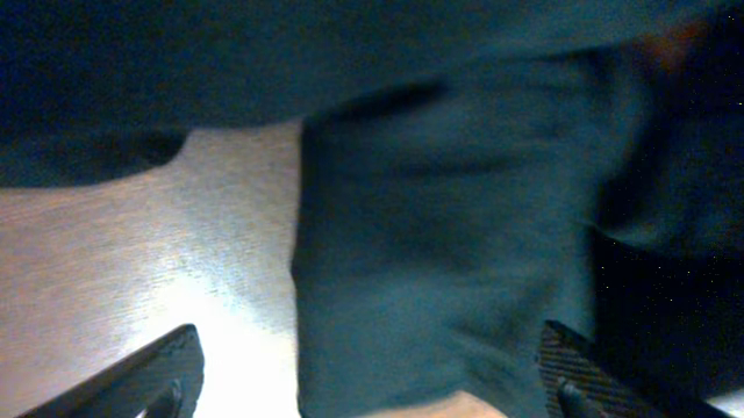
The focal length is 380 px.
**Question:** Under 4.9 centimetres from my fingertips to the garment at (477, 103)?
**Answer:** no

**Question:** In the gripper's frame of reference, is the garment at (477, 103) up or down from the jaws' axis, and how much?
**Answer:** up 4.7 centimetres

